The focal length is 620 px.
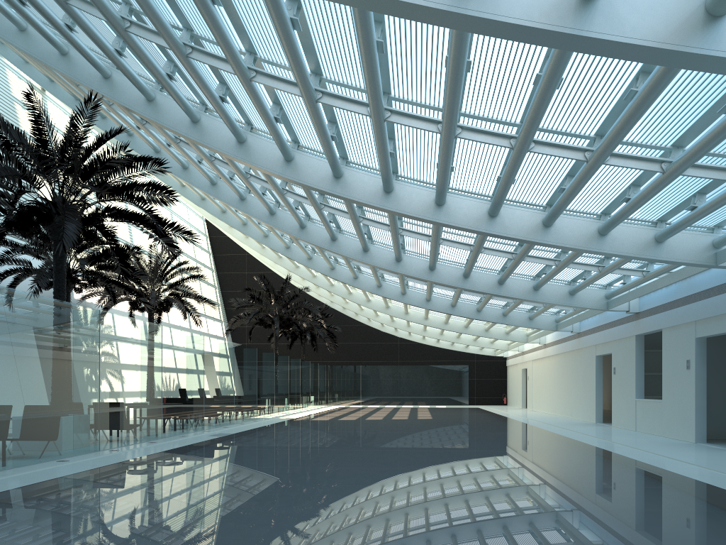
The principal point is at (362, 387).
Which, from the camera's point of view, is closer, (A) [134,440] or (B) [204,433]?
(A) [134,440]

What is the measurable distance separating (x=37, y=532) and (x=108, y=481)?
9.63 ft

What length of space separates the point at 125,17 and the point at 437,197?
5332 mm

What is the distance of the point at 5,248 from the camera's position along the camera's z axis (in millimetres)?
19777

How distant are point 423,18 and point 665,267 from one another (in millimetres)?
9455

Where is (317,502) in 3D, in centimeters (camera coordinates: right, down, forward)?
(-49, 124, 665)

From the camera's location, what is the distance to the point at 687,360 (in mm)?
13632

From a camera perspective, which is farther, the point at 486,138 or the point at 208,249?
the point at 208,249

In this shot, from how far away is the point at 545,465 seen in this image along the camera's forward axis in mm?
9871

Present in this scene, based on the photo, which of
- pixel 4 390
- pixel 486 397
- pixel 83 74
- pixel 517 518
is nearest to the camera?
pixel 517 518

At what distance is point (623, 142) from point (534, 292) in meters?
9.05

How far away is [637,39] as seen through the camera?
475 centimetres

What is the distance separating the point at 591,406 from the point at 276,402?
1248cm

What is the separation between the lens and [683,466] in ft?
31.3

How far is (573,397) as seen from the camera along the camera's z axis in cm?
2383

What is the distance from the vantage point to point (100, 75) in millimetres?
11557

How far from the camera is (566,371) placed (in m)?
25.0

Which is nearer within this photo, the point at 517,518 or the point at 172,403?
the point at 517,518

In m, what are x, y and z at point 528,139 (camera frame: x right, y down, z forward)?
(2.01, -3.01, 7.51)

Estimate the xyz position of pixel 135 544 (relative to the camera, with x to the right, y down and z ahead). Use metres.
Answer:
(-1.80, 1.24, 4.87)

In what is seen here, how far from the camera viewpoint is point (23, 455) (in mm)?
9339

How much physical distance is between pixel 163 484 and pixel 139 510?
1715 millimetres

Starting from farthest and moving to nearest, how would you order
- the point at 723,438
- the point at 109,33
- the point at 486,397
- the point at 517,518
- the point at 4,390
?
the point at 486,397 > the point at 723,438 > the point at 109,33 > the point at 4,390 > the point at 517,518
